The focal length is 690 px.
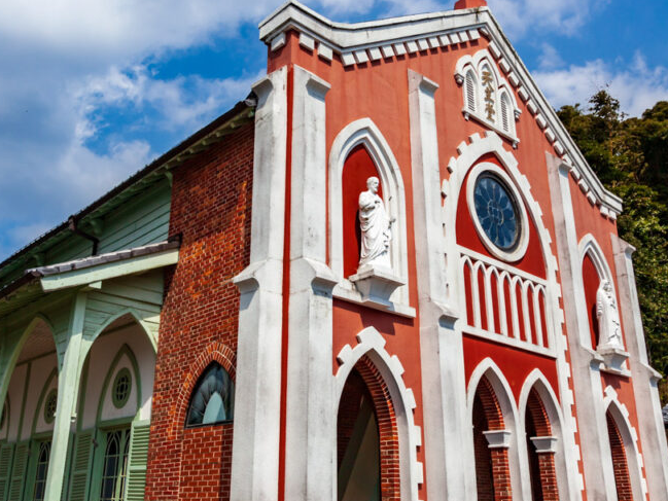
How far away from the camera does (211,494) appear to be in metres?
8.75

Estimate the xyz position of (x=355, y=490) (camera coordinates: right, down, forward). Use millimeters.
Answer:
(363, 4062, 11642)

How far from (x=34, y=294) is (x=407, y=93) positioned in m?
6.82

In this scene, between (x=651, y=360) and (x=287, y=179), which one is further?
(x=651, y=360)

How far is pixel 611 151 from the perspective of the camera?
1266 inches

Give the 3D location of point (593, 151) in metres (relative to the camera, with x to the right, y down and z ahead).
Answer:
(10.78, -4.12, 28.84)

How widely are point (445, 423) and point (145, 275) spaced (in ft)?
17.1

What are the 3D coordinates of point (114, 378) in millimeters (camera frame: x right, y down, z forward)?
(-4012, 2332, 12447)

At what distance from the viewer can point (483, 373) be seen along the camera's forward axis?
11399 millimetres

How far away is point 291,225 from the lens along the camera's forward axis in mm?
8988

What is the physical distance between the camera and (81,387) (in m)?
13.2

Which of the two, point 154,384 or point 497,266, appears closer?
point 154,384

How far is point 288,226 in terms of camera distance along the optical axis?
904cm

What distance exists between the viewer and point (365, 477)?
38.8 feet

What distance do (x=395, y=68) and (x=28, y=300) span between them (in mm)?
7029

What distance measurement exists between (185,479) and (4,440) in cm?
884

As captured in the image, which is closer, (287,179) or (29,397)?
(287,179)

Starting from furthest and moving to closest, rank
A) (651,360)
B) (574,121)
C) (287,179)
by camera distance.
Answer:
(574,121), (651,360), (287,179)

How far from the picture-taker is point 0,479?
50.9 ft

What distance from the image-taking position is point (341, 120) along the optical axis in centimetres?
1025

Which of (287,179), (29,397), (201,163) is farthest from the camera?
(29,397)

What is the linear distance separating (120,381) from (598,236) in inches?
450

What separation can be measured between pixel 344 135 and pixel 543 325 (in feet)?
19.6
